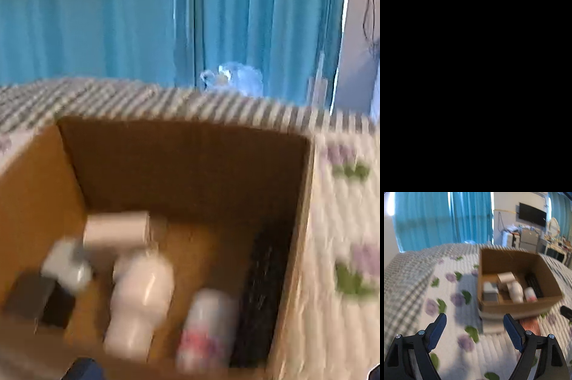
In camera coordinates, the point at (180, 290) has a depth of 282 mm.
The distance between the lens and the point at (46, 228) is 311 mm.
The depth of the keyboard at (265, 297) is 251 mm.
